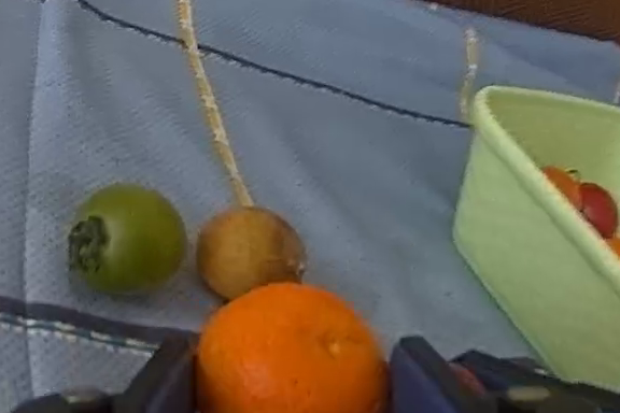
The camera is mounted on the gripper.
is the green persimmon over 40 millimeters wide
No
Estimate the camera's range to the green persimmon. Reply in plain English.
Close to 187 millimeters.
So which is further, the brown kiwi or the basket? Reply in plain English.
The basket is farther.
